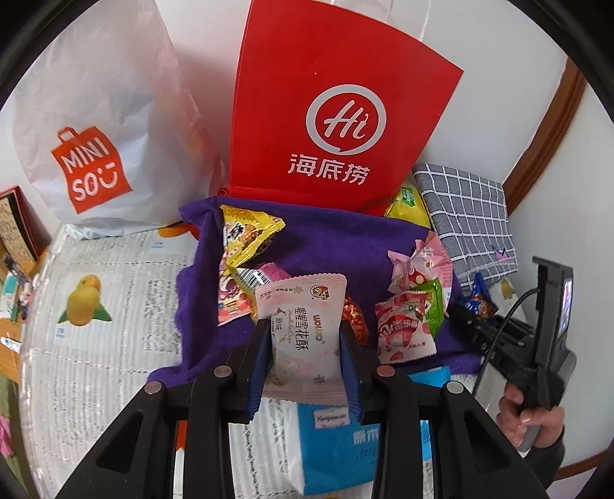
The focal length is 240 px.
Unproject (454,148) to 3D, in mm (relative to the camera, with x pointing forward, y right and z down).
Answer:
(346, 297, -230)

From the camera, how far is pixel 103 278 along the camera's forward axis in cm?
20.0

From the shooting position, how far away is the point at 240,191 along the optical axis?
26.6 centimetres

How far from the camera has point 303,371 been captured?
10.7 cm

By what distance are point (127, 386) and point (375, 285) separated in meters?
0.297

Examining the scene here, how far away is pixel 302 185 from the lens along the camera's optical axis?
0.271 m

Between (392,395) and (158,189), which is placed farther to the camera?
(158,189)

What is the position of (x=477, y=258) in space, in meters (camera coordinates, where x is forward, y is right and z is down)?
(0.334, 0.310, -0.014)

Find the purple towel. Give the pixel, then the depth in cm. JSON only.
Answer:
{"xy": [326, 246], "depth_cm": 29.9}

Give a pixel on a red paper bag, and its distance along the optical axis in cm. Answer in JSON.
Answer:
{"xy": [338, 115], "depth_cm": 19.6}

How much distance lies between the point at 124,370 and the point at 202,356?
9.1cm

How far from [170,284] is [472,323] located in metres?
0.322

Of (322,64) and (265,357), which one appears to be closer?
(265,357)

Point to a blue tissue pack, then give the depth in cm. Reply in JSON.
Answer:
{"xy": [338, 441], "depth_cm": 12.7}

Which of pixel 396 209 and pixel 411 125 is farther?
pixel 396 209

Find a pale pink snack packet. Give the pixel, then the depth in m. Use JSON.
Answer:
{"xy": [301, 326], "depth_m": 0.116}

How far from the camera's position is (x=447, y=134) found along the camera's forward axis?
32.3 centimetres

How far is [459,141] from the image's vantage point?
333mm

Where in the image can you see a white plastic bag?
(96, 134)

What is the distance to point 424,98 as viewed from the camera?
0.178m

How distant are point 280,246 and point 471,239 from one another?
346 mm

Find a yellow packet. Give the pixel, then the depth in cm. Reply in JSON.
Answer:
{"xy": [250, 234], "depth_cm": 20.4}

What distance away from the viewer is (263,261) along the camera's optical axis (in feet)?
0.868
